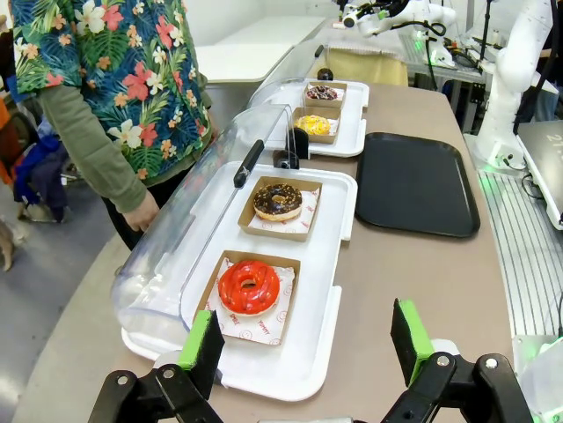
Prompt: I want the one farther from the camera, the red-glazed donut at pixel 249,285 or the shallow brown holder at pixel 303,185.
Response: the shallow brown holder

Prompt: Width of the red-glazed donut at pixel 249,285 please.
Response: 9.1 cm

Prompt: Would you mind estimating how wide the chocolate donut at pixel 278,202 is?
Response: 9.3 cm

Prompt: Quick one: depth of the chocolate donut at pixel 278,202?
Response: 60.0 cm

